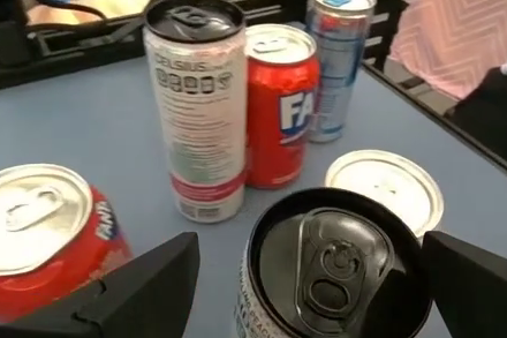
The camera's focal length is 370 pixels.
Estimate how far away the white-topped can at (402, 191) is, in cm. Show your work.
True size ≈ 5.9 cm
Edge pixels: (339, 157), (442, 214)
Size in the image = sqrt((442 - 339)^2 + (214 - 157)^2) = 118 px
Depth = focal length * true size / size in the image = 370 * 5.9 / 118 = 18.5 cm
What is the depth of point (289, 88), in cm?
24.9
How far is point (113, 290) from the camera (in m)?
0.070
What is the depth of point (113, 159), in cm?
34.5
